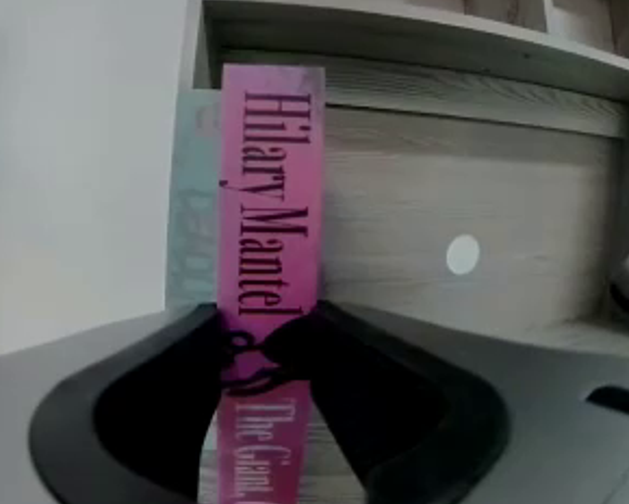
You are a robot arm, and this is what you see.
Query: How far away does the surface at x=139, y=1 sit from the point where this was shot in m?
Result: 0.262 m
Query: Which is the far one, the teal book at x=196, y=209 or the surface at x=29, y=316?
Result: the surface at x=29, y=316
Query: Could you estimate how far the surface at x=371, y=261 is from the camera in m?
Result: 0.390 m
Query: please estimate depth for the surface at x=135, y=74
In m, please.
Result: 0.289 m
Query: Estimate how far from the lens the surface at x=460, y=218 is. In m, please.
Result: 0.396 m
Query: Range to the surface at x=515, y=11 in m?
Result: 0.250 m
